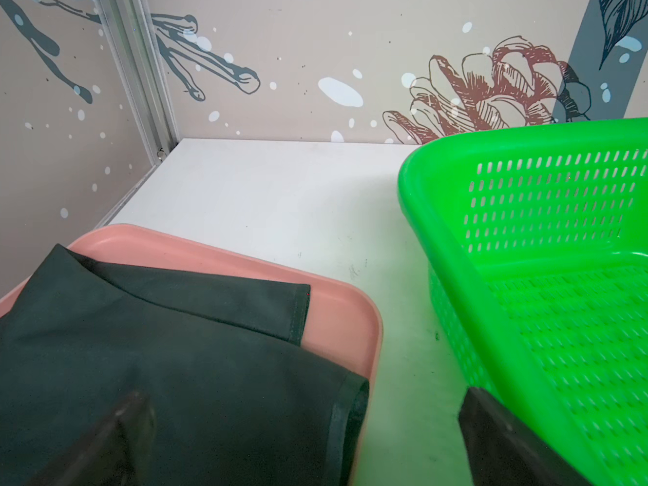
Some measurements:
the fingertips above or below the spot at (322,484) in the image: above
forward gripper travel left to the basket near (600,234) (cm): 16.3
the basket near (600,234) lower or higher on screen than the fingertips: higher
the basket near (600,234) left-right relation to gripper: right
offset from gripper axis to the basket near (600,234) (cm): right 23.2, down 4.1
